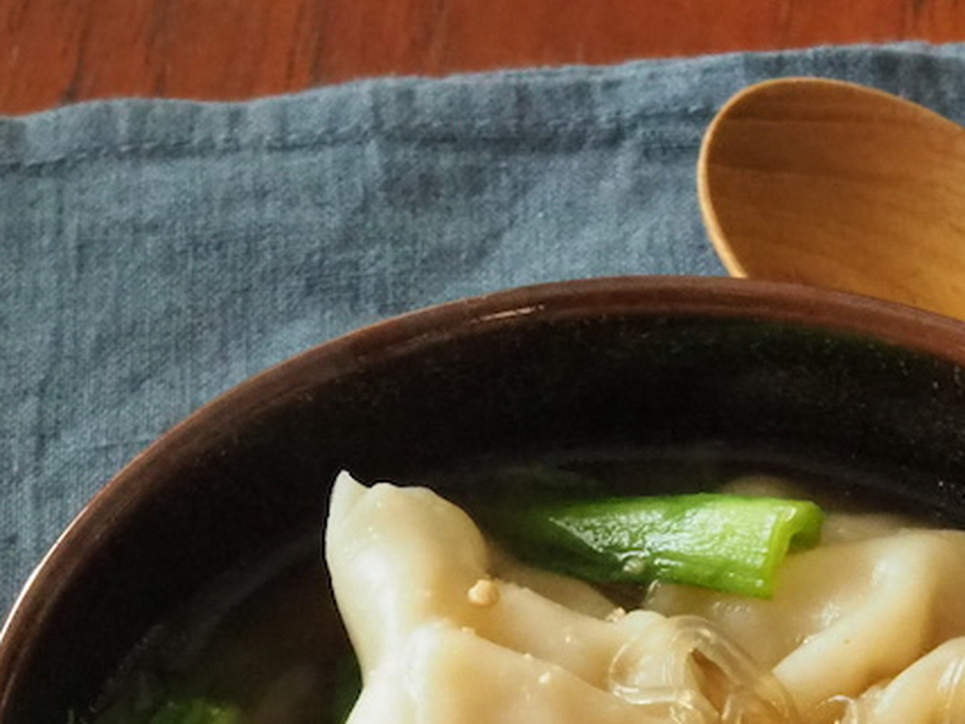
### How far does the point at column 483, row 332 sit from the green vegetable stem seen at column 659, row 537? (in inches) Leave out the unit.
0.9

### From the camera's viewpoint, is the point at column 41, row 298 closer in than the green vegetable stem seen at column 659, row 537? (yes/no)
No

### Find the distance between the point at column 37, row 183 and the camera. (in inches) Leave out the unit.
14.0

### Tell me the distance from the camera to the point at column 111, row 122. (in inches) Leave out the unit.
14.2

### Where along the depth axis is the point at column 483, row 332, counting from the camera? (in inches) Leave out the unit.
11.3

